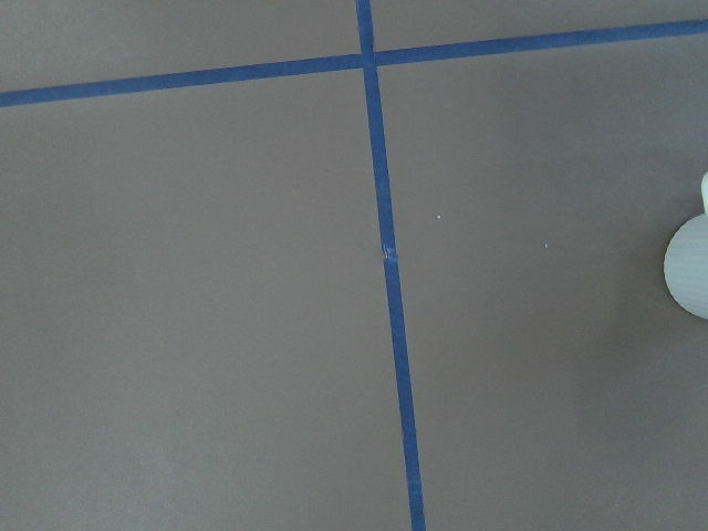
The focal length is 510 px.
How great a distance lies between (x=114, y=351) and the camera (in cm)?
36.5

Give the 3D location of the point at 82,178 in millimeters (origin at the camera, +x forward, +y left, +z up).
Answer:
(358, 189, 63)

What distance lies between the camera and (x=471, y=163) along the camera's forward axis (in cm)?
35.9

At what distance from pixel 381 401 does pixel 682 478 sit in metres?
0.228

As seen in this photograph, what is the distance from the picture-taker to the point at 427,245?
1.189 feet

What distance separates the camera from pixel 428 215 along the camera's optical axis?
361mm

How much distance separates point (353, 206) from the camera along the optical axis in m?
0.360

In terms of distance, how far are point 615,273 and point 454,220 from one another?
0.397 feet

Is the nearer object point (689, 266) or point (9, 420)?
point (689, 266)

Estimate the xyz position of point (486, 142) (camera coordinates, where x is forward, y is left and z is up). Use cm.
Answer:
(35.8, -9.2, 8.8)

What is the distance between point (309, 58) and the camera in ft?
1.162

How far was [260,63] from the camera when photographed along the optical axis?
35.4cm

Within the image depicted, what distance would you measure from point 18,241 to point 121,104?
121 mm

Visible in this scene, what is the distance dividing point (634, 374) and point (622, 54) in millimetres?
225

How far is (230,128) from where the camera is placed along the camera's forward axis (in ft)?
1.169

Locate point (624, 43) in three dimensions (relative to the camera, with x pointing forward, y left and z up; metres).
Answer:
(0.355, -0.187, 0.156)

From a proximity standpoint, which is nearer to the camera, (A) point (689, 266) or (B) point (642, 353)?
(A) point (689, 266)

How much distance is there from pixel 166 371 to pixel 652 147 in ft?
1.236

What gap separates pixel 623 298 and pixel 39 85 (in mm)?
435

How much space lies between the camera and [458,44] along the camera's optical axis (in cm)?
35.4
